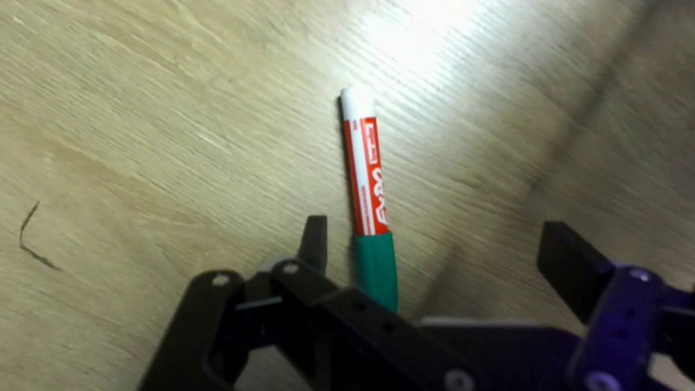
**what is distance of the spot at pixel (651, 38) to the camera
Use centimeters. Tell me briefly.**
The depth of the spot at pixel (651, 38) is 24cm.

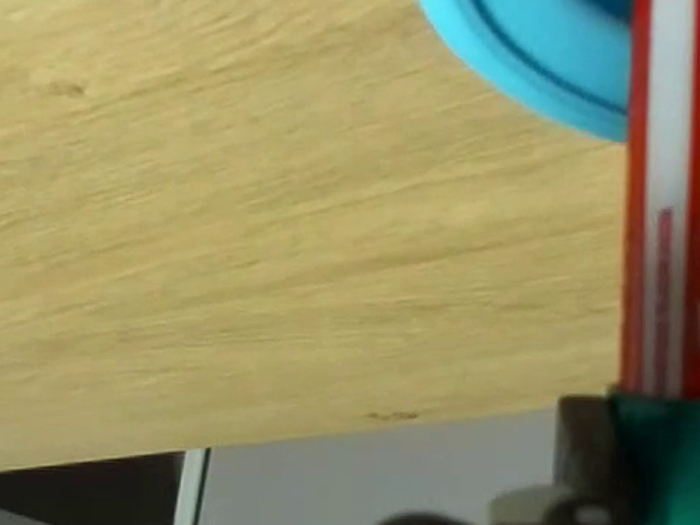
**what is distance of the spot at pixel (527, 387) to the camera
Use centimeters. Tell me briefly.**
The depth of the spot at pixel (527, 387) is 46cm.

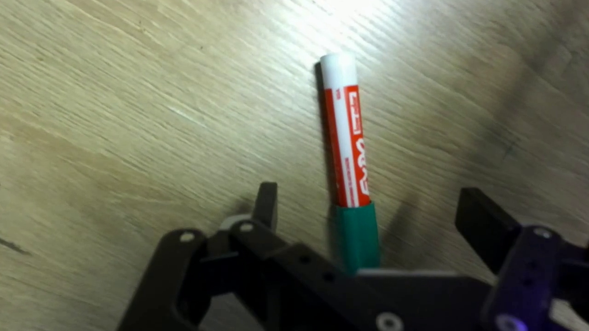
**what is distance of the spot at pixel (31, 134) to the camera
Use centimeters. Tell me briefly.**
The depth of the spot at pixel (31, 134) is 18cm.

